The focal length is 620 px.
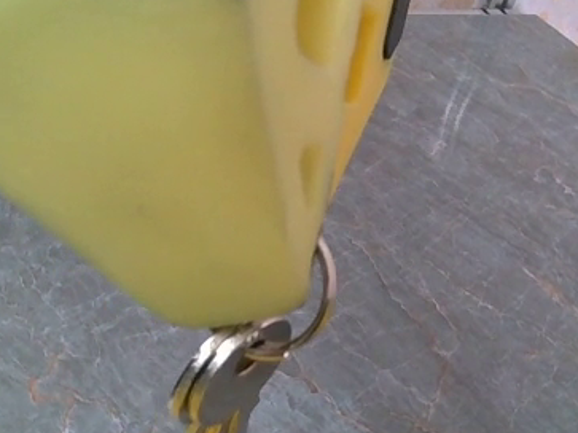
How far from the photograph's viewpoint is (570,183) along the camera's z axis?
0.489m

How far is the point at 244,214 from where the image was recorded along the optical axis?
50mm

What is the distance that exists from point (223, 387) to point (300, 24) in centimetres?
3.6

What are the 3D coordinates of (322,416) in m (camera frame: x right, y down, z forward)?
(0.016, 0.098, 0.299)

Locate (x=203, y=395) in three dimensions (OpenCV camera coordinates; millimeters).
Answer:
(-9, 18, 62)

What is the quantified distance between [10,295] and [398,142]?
29.9 centimetres

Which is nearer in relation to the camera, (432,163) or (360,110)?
(360,110)

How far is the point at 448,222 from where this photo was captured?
42.7 cm

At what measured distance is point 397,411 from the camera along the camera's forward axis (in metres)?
0.306

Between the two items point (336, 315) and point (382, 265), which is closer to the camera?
point (336, 315)

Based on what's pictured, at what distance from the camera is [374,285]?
37.1 cm

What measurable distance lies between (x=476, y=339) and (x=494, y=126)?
0.814ft

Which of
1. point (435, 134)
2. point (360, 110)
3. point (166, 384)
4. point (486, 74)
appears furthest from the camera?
point (486, 74)

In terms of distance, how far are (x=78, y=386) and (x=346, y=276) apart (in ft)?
0.527

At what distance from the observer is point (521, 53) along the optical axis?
26.09 inches

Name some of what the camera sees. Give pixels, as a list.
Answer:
- key ring [328, 293]

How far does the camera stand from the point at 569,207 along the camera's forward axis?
1.521ft

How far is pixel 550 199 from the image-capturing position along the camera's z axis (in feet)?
1.531
